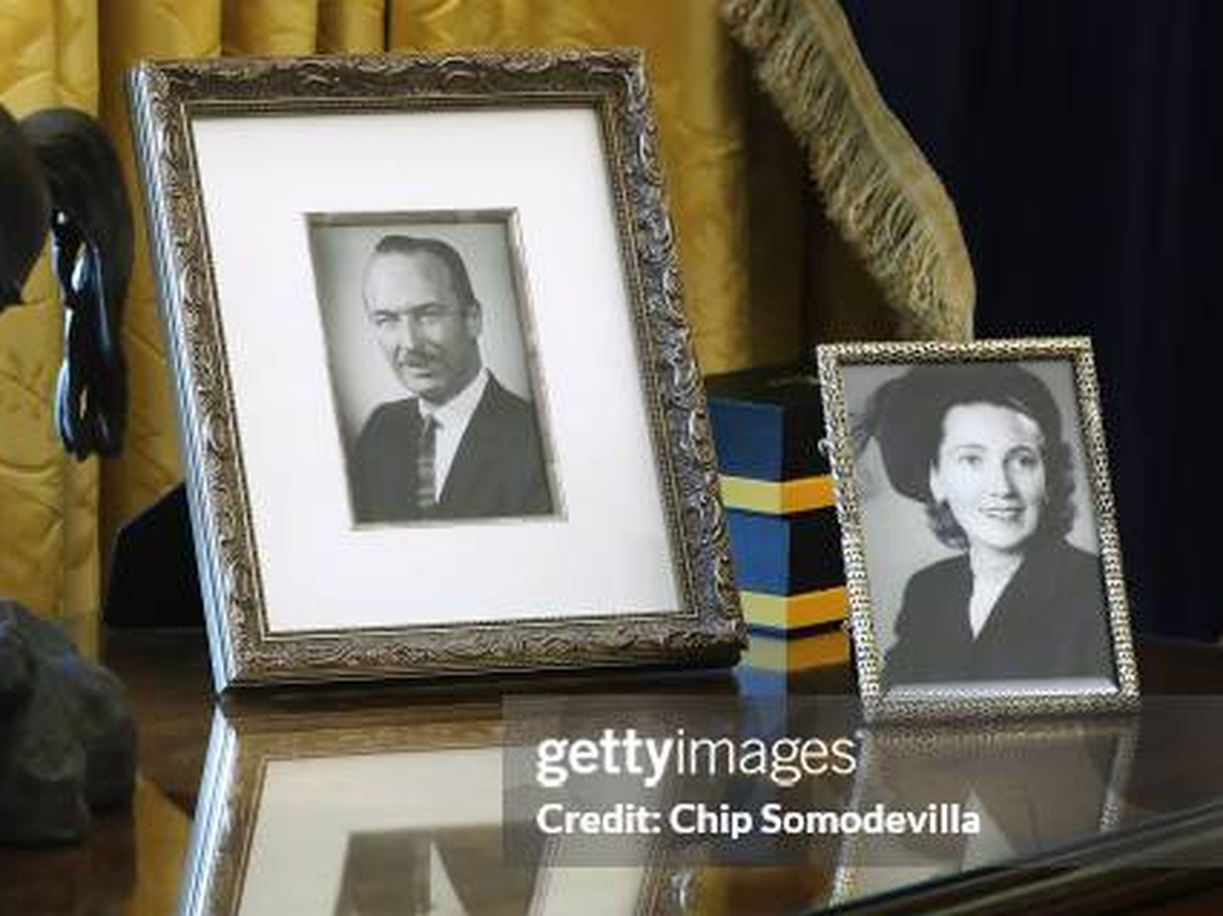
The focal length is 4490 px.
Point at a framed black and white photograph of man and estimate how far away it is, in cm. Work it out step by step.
Position in the image: (432, 368)
Edges: (300, 58), (558, 667)
Apparent size = sqrt((558 - 300)^2 + (667 - 58)^2) = 661 px
Real size ≈ 36.3 cm
Distance = focal length * real size / apparent size = 4490 * 36.3 / 661 = 246.6 cm
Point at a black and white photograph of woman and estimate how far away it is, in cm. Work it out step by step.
Position in the image: (983, 529)
Edges: (945, 363), (1017, 687)
Apparent size = sqrt((1017 - 945)^2 + (687 - 363)^2) = 332 px
Real size ≈ 17.8 cm
Distance = focal length * real size / apparent size = 4490 * 17.8 / 332 = 240.7 cm
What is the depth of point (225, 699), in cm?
241.6
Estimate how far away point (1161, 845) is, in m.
2.190
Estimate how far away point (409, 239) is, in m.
2.473
